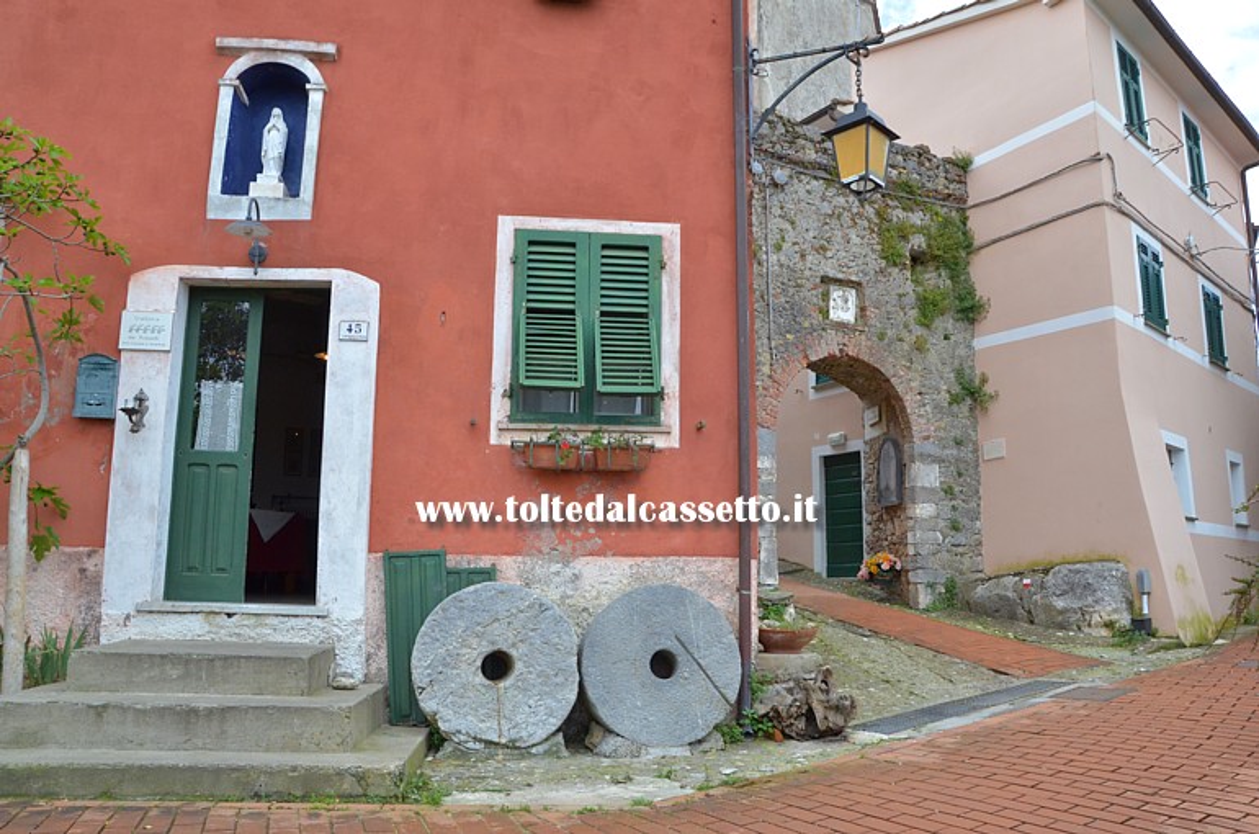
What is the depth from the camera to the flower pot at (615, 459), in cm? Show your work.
Opposite edges: (587, 458), (651, 458)
Real size parallel to the image plane ≈ 38.5 cm
Size in pixels = 651 - 587 = 64 px
Focal length ≈ 910 px
Distance from the camera = focal length × real size / size in pixels = 910 × 38.5 / 64 = 547.4 cm
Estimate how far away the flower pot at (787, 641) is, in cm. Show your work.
Opposite edges: (757, 638), (815, 636)
Real size parallel to the image plane ≈ 38.0 cm
Size in pixels = √((815 - 757)² + (638 - 636)²) = 58 px
Distance from the camera = focal length × real size / size in pixels = 910 × 38.0 / 58 = 596.2 cm
